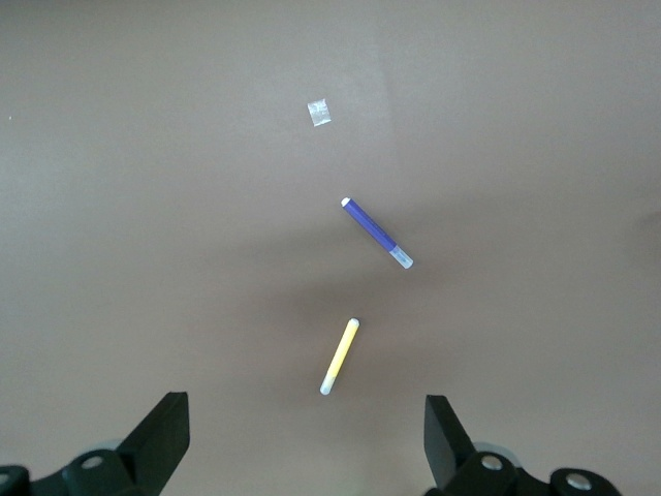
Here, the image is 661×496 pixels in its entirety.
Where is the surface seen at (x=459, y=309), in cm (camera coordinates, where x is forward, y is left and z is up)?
(58.7, -18.4, -8.4)

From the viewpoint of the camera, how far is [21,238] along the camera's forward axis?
1.921ft

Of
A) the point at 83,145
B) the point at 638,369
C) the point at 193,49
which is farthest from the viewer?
the point at 638,369

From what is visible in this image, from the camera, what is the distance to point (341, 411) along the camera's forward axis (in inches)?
25.15

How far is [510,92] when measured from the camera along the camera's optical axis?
0.51m

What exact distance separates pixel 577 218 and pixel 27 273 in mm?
805

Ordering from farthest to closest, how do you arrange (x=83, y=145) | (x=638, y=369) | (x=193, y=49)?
(x=638, y=369) > (x=83, y=145) > (x=193, y=49)

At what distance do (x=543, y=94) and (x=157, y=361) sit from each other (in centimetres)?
67.4

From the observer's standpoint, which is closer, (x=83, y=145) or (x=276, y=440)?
(x=83, y=145)

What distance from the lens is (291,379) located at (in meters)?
0.63

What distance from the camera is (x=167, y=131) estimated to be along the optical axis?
1.769 ft

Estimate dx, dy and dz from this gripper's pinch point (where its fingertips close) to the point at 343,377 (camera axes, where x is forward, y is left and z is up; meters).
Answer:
(0.459, -0.025, -0.133)

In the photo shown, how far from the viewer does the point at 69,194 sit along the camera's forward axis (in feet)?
1.86

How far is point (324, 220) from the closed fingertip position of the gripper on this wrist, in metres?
0.41

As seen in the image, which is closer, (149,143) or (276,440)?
(149,143)

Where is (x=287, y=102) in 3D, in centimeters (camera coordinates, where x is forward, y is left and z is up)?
(52.4, 6.1, 19.6)

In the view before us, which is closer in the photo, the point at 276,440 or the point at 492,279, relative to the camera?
the point at 492,279

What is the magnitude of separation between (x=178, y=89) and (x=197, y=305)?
0.30m

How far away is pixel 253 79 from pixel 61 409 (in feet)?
2.02

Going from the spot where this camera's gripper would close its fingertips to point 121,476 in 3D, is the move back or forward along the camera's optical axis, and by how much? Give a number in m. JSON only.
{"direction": "back", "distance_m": 0.065}

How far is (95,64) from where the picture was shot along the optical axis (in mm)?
521

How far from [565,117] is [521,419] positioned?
0.45 m

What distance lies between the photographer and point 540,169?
20.95 inches

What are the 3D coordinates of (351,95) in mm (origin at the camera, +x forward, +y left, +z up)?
(519, -23, 204)

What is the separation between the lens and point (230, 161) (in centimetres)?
54.6

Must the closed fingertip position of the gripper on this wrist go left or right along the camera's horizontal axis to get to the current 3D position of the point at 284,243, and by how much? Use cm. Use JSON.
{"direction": "left", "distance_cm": 6.0}

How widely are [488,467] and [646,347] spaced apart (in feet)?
2.14
